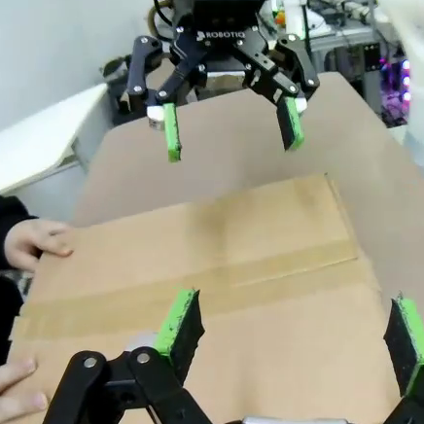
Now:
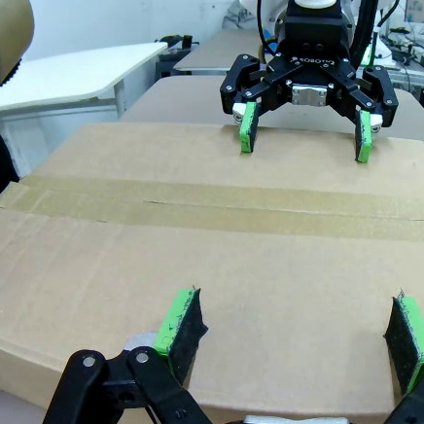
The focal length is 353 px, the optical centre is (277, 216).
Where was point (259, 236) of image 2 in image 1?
hidden
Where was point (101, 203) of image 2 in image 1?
[83, 320]
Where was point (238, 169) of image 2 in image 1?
[170, 262]
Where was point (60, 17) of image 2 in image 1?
[2, 84]
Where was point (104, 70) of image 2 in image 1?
[56, 134]
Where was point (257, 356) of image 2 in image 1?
hidden
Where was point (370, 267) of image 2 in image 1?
[270, 334]
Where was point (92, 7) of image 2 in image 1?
[29, 61]
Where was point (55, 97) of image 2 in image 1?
[21, 179]
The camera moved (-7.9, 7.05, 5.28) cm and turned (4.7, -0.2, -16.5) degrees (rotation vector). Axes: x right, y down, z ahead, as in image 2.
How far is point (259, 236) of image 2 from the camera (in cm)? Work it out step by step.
In image 1: hidden, so can't triangulate
Estimated depth ≈ 19.7 cm
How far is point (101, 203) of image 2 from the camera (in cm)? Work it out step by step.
In image 1: (83, 320)
Lens distortion: too large to triangulate
Estimated depth ≈ 21.4 cm
